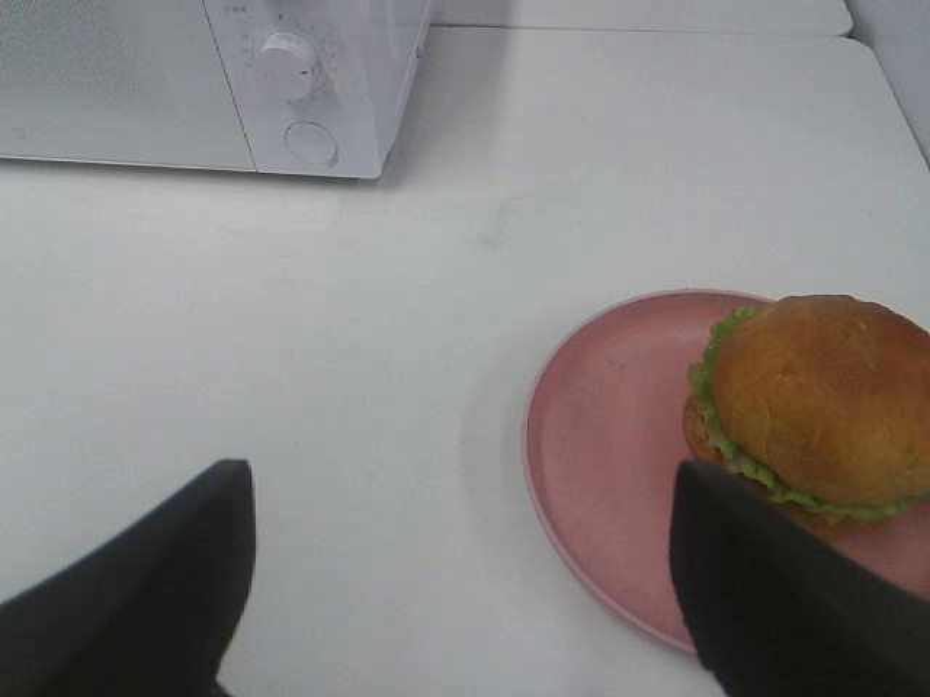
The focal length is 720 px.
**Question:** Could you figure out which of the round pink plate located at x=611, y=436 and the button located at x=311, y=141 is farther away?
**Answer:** The button.

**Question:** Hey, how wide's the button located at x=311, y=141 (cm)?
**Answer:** 3.7cm.

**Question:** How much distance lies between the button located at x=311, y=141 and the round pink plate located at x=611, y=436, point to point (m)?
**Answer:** 0.286m.

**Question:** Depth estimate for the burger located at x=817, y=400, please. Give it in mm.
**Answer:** 309mm.

